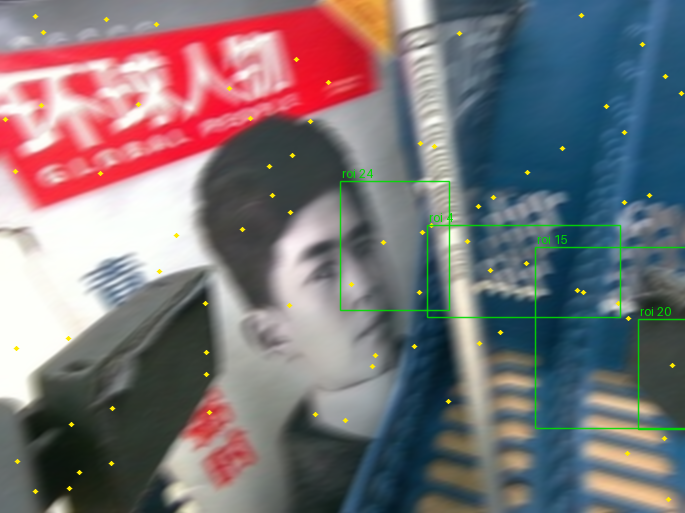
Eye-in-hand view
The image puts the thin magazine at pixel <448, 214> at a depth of 12.3 cm.
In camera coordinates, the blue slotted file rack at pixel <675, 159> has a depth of 26.6 cm.
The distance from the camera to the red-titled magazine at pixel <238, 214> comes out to 20.8 cm.
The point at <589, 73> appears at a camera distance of 26.2 cm.
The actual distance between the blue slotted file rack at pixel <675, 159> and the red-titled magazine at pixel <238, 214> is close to 25.7 cm.
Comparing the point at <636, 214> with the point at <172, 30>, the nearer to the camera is the point at <172, 30>.
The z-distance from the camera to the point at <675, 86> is 24.9 cm.
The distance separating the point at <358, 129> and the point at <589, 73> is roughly 14.1 cm.
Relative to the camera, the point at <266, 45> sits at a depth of 22.2 cm.
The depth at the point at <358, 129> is 26.6 cm.
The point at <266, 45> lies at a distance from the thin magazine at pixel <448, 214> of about 14.7 cm.
